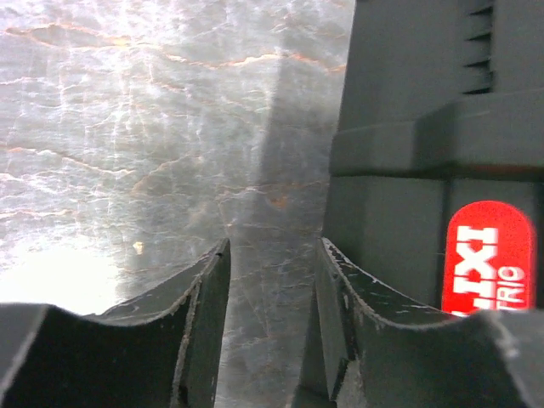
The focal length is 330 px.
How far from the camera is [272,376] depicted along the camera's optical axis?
0.291m

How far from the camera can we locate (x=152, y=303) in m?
0.080

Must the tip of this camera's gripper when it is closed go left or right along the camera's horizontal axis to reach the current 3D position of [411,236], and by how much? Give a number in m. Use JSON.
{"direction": "right", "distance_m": 0.058}

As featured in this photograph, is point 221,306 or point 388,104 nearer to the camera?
point 221,306

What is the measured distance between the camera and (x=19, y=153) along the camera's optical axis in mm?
221

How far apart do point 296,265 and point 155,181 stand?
145 mm

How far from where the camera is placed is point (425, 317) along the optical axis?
69 millimetres

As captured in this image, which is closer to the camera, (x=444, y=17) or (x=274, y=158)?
(x=444, y=17)

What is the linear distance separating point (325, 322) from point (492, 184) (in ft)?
0.269

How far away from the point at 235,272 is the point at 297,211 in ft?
0.267

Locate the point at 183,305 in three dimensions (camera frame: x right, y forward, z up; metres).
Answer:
(-0.022, 0.079, -0.024)

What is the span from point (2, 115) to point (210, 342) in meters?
0.221

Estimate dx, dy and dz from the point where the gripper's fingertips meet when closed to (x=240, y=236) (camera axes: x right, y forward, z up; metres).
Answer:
(-0.029, 0.139, -0.008)

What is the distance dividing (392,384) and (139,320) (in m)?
0.051

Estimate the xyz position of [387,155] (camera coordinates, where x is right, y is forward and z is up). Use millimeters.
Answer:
(49, 148, 22)

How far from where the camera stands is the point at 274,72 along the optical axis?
0.317 metres

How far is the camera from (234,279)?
282mm

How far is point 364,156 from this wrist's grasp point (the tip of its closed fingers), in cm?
6.0

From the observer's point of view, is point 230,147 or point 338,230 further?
point 230,147

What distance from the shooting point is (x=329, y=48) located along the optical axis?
35.1 centimetres

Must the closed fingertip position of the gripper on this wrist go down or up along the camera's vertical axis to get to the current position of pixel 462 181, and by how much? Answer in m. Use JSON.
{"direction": "up", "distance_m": 0.029}

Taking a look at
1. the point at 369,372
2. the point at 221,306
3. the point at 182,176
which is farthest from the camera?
the point at 182,176

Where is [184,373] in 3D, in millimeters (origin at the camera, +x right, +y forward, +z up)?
(-22, 78, -40)

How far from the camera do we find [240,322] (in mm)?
282

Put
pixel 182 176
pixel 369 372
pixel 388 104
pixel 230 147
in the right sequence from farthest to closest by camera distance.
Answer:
pixel 230 147 → pixel 182 176 → pixel 388 104 → pixel 369 372

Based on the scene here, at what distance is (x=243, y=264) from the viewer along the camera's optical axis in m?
0.287

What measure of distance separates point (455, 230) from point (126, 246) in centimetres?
21.7
